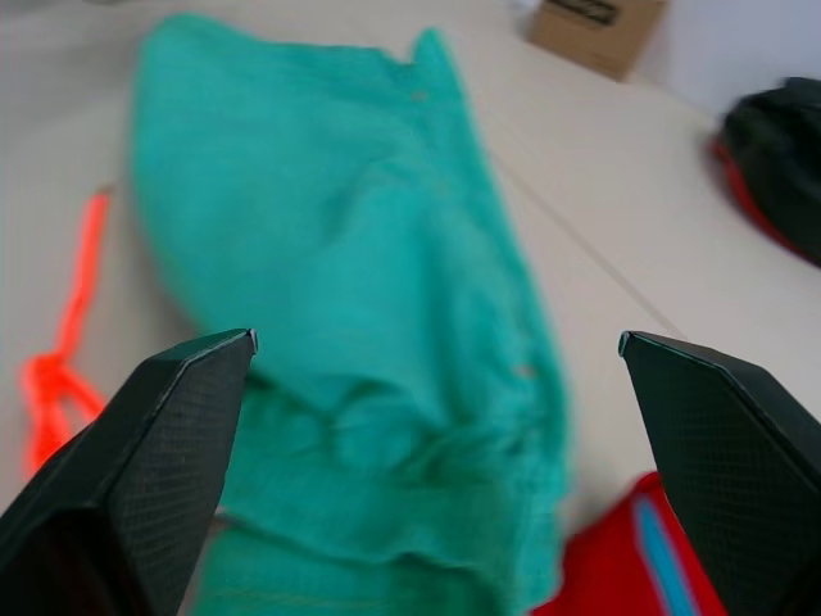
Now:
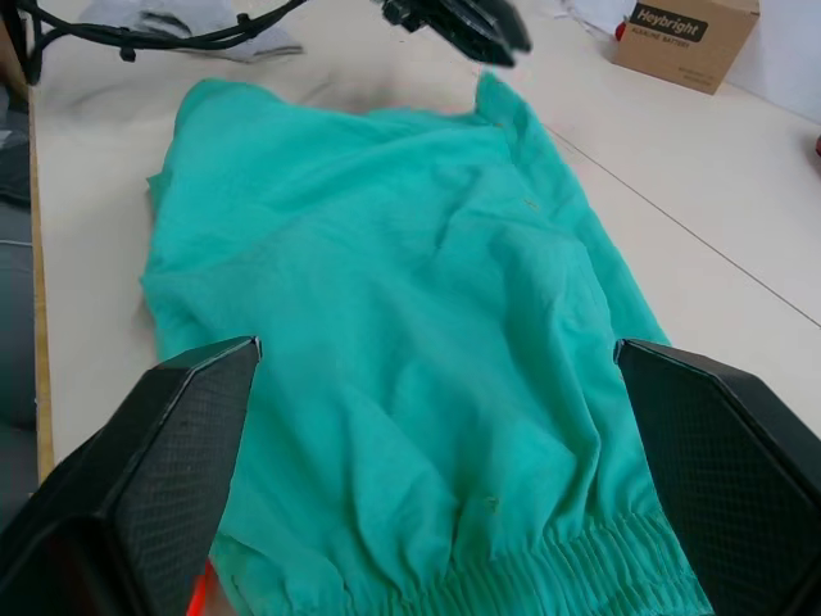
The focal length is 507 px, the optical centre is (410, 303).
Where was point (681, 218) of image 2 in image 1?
[561, 208]
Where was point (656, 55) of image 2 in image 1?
[568, 37]
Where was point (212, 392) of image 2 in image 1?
on the gripper
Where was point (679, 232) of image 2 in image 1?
[555, 223]
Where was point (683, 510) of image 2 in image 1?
on the gripper
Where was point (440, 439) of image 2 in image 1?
hidden
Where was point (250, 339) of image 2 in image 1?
on the gripper
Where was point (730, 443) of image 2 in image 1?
on the gripper
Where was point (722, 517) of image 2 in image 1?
on the gripper
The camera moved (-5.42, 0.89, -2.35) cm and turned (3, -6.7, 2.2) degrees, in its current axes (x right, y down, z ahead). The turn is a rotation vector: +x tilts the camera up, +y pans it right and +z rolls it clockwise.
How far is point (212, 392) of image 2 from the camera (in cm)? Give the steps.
Match in image 1: it moves with the camera, so can't triangulate
Depth ≈ 7.9 cm
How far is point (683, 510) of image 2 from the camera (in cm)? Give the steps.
Match in image 1: it moves with the camera, so can't triangulate
Depth ≈ 7.7 cm
